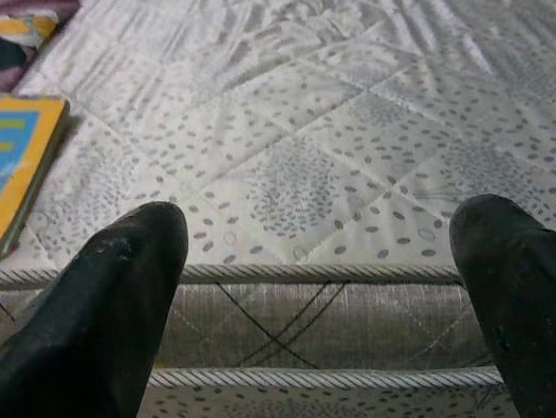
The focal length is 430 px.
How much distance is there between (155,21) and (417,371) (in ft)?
1.631

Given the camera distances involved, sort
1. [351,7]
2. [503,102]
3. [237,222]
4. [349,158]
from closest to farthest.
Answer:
1. [237,222]
2. [349,158]
3. [503,102]
4. [351,7]

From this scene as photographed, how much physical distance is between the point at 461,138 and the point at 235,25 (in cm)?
31.5

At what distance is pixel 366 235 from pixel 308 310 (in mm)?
62

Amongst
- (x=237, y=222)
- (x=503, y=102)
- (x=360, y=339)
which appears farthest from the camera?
(x=503, y=102)

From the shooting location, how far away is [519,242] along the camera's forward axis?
72 mm

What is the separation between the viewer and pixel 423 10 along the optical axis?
1.717 ft

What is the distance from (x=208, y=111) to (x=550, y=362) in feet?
1.163

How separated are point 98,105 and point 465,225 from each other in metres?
0.388

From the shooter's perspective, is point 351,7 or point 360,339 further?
point 351,7

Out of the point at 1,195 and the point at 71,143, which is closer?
the point at 1,195

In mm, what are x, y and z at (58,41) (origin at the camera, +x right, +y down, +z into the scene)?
(-260, -198, 508)

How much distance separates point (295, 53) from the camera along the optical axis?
454mm

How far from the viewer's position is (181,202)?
0.305 meters

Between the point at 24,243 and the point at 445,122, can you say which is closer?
the point at 24,243

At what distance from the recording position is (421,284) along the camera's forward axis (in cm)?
25.2

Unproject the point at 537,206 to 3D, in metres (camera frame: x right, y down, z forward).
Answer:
(0.175, -0.001, 0.281)

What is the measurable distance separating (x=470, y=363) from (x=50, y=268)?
265 mm

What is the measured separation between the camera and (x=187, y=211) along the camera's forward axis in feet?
0.979

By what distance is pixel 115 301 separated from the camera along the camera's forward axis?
0.214 feet

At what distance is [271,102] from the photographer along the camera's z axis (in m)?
0.389

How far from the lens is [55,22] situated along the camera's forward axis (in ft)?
1.715

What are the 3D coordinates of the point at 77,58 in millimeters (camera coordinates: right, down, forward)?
(-223, -167, 476)
